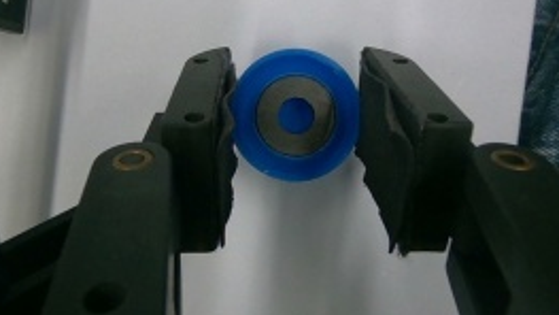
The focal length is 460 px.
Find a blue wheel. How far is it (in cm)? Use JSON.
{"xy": [294, 103], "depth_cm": 9.7}
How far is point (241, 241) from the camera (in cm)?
11.9
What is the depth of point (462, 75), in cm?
11.8
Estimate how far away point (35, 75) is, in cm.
12.0
